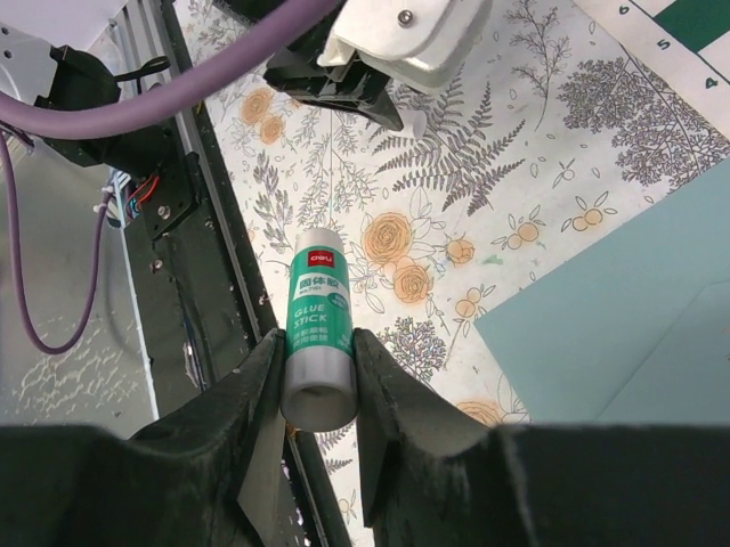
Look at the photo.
width across the green-and-white glue stick	0.018 metres
the green-and-white glue stick camera distance	0.119 metres
